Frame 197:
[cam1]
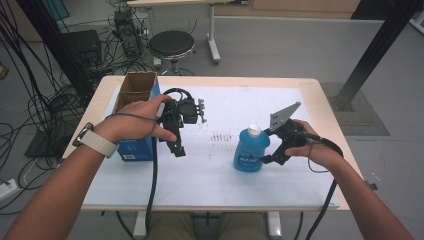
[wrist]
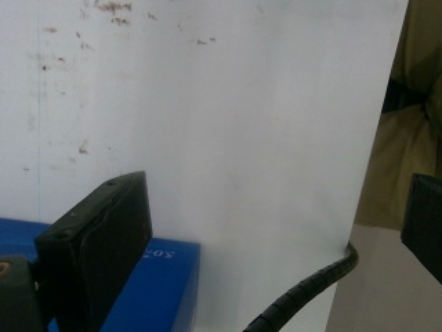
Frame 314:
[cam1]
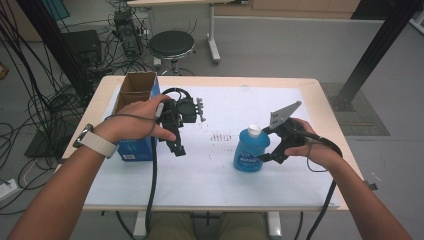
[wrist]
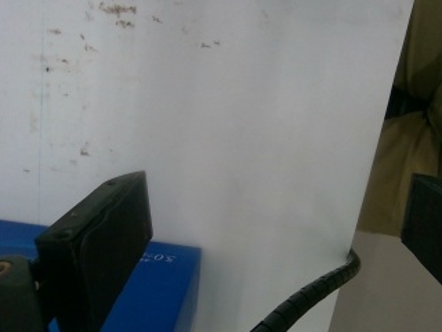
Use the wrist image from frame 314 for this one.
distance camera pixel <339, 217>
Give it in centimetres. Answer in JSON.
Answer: {"estimate_cm": 27.1}
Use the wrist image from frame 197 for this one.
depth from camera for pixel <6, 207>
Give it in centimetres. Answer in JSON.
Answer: {"estimate_cm": 30.4}
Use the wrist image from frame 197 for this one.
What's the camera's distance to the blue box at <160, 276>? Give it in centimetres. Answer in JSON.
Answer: {"estimate_cm": 23.9}
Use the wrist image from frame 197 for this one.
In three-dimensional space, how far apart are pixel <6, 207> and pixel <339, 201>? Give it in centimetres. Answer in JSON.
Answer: {"estimate_cm": 31.7}
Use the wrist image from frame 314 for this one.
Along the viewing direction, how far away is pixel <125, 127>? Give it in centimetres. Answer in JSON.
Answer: {"estimate_cm": 27.4}
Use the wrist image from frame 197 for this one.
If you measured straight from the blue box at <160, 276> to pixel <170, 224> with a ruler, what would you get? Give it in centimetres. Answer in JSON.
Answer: {"estimate_cm": 6.1}
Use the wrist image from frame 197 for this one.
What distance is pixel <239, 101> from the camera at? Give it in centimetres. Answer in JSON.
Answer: {"estimate_cm": 26.1}
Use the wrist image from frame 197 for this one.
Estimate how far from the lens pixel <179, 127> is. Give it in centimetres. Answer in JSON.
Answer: {"estimate_cm": 27.1}
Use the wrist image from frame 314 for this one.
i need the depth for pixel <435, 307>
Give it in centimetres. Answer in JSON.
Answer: {"estimate_cm": 90.2}
